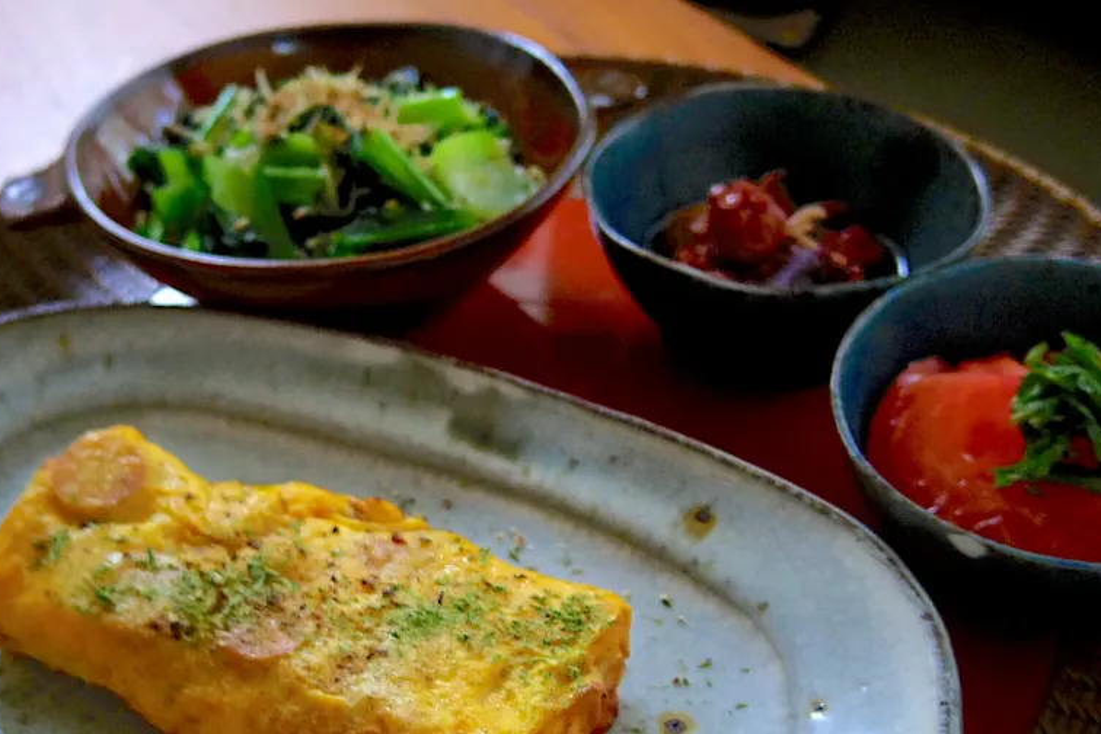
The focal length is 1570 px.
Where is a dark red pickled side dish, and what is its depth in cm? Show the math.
Position in the image: (771, 238)
Opposite edges: (666, 223), (887, 255)
Size in pixels = sqrt((887 - 666)^2 + (255 - 223)^2) = 223 px
Physical size ≈ 5.4 cm
Distance = focal length * physical size / size in pixels = 1570 * 5.4 / 223 = 38.0 cm
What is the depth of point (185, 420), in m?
0.388
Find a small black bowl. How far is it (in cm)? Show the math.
Position in the image: (816, 168)
Opposite edges: (600, 241), (985, 185)
Size in pixels = sqrt((985 - 600)^2 + (241 - 185)^2) = 389 px
Physical size ≈ 9.8 cm
Distance = focal length * physical size / size in pixels = 1570 * 9.8 / 389 = 39.6 cm
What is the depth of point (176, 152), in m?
0.421
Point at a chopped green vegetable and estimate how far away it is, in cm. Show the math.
Position in the image: (325, 169)
Opposite edges: (139, 184), (532, 169)
Size in pixels = sqrt((532 - 139)^2 + (184 - 169)^2) = 393 px
Physical size ≈ 10.6 cm
Distance = focal length * physical size / size in pixels = 1570 * 10.6 / 393 = 42.3 cm
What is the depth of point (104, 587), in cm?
32.7
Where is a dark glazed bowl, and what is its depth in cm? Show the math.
Position in the image: (340, 47)
Opposite edges: (69, 187), (593, 134)
Size in pixels = sqrt((593 - 69)^2 + (187 - 134)^2) = 527 px
Physical size ≈ 14.1 cm
Distance = focal length * physical size / size in pixels = 1570 * 14.1 / 527 = 42.0 cm
